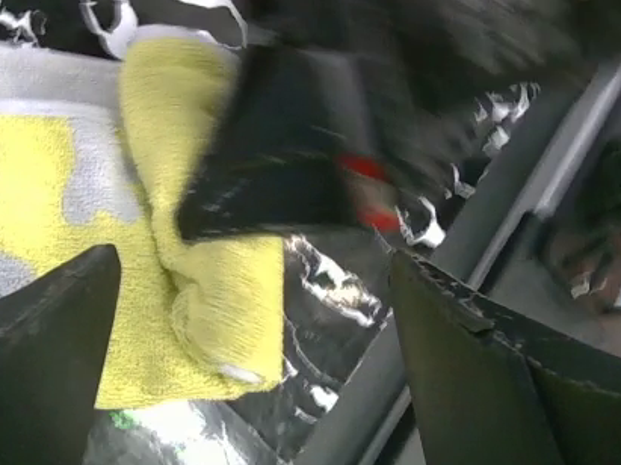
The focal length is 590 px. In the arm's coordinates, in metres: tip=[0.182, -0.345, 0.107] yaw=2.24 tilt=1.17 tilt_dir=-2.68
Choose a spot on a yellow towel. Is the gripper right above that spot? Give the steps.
Yellow towel: at (197, 331)
Spot straight below the gripper: (156, 293)
Error right in the image ≈ 0.009 m
Error up in the image ≈ -0.013 m
Image right, in the arm's axes = (cos(yaw), sin(yaw)) = (cos(2.24), sin(2.24)) = (-0.620, 0.784)
Image up, in the arm's axes = (-sin(yaw), cos(yaw)) = (-0.784, -0.620)
Move = error right × image right + error up × image up = 0.009 × (-0.620, 0.784) + (-0.013) × (-0.784, -0.620) = (0.005, 0.015) m
Goal = tip + move = (0.182, -0.345) + (0.005, 0.015) = (0.187, -0.330) m
Length of the move = √(0.005² + 0.015²) = 0.016 m
Lined up (within 0.02 m)? 0.016 < 0.02, so yes
